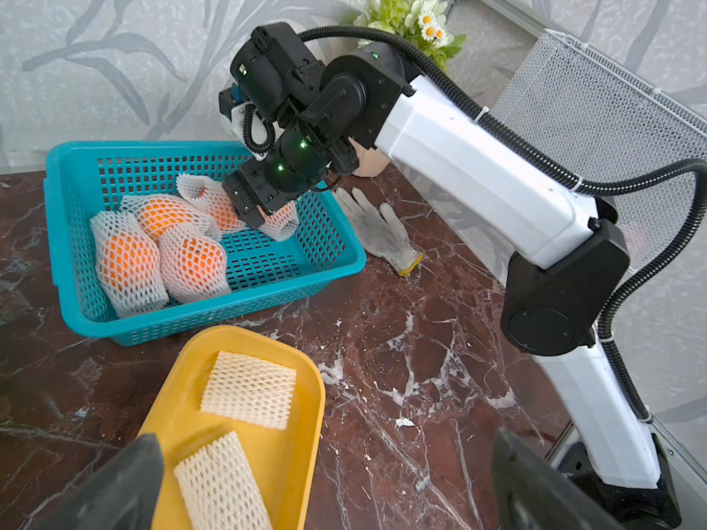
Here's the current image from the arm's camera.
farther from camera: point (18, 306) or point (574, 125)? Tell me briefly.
Point (574, 125), I'd say.
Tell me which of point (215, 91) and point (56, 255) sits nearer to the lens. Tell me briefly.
Going with point (56, 255).
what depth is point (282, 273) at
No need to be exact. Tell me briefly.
Looks like 54 cm.
